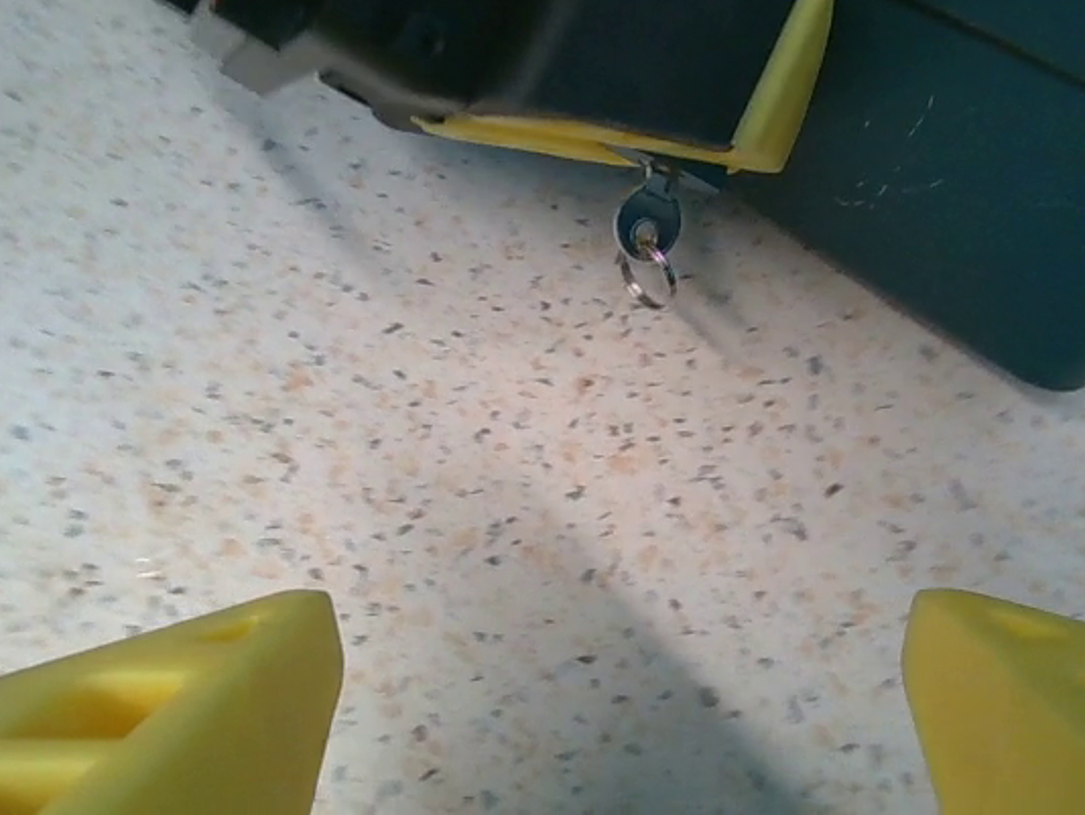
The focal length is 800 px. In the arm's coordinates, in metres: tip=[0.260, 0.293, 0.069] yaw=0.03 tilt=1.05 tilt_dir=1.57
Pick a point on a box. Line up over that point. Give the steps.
Box: pixel (1010, 185)
Going straight down, the gripper lands at: (606, 711)
Error right in the image ~ 0.070 m
Error up in the image ~ 0.075 m
Image right, in the arm's axes = (cos(yaw), sin(yaw)) = (cos(0.03), sin(0.03)) = (1.000, 0.030)
Image up, in the arm's axes = (-sin(yaw), cos(yaw)) = (-0.030, 1.000)
Move = error right * image right + error up * image up = 0.070 * (1.000, 0.030) + 0.075 * (-0.030, 1.000) = (0.068, 0.077) m
New position = tip + move = (0.260, 0.293) + (0.068, 0.077) = (0.328, 0.370) m
Distance to move = sqrt(0.068**2 + 0.077**2) = 0.103 m
Lined up before moving (within 0.02 m)? 0.103 >= 0.02, so no
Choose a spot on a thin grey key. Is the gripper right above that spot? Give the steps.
Thin grey key: pixel (649, 222)
Going straight down, the gripper lands at: (606, 711)
Error right in the image ~ 0.007 m
Error up in the image ~ 0.078 m
Image right, in the arm's axes = (cos(yaw), sin(yaw)) = (cos(0.03), sin(0.03)) = (1.000, 0.030)
Image up, in the arm's axes = (-sin(yaw), cos(yaw)) = (-0.030, 1.000)
Move = error right * image right + error up * image up = 0.007 * (1.000, 0.030) + 0.078 * (-0.030, 1.000) = (0.005, 0.078) m
New position = tip + move = (0.260, 0.293) + (0.005, 0.078) = (0.265, 0.371) m
Distance to move = sqrt(0.005**2 + 0.078**2) = 0.078 m
Lined up (within 0.02 m)? 0.078 >= 0.02, so no
